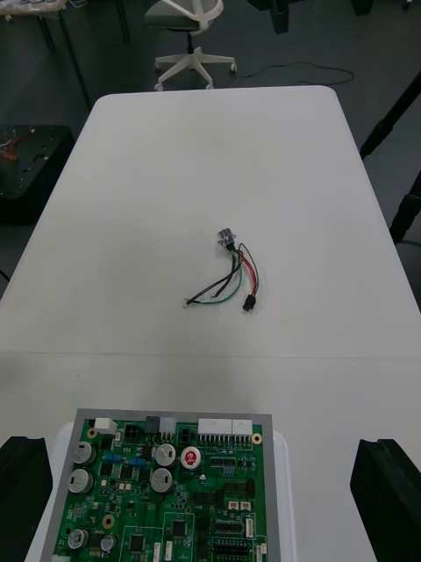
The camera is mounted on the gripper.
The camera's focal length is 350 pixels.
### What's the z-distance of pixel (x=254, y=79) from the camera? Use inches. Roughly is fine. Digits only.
106

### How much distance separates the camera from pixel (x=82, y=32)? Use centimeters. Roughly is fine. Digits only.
337

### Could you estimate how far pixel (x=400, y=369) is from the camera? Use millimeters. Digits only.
500

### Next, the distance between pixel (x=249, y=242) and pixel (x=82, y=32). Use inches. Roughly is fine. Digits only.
151

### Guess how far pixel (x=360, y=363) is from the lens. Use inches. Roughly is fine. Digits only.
20

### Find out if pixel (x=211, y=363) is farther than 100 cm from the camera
no

